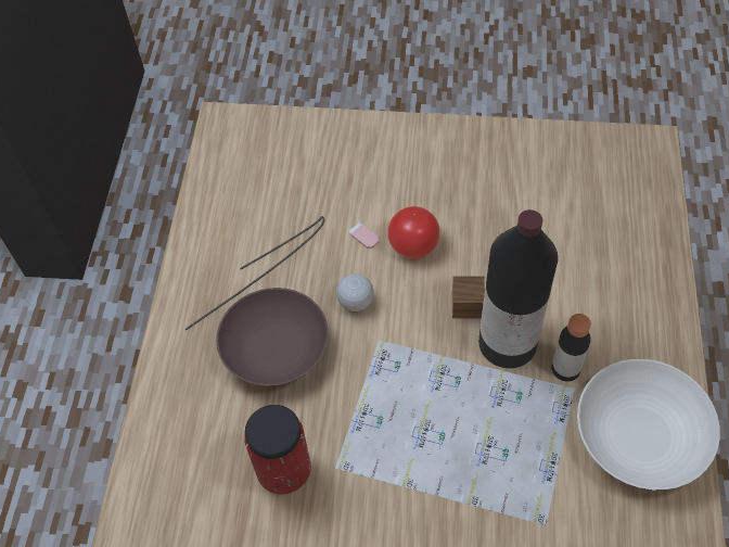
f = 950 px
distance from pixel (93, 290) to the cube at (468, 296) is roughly 3.8 feet
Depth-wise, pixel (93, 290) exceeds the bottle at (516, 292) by 3.5 feet.
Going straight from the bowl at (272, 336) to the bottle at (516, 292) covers 1.3 feet.
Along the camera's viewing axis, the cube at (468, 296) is 4.6 feet out.
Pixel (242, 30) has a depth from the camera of 9.0 feet.
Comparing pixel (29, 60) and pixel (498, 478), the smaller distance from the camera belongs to pixel (498, 478).
